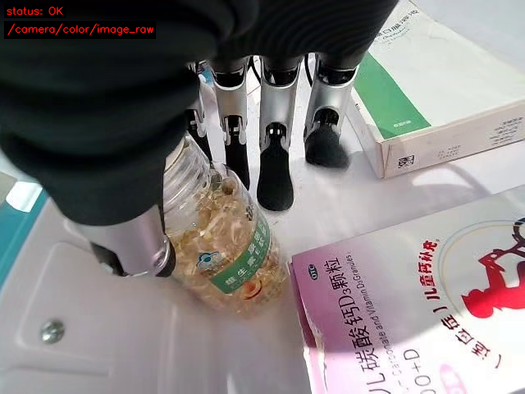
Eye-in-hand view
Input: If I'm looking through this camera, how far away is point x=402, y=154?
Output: 153 mm
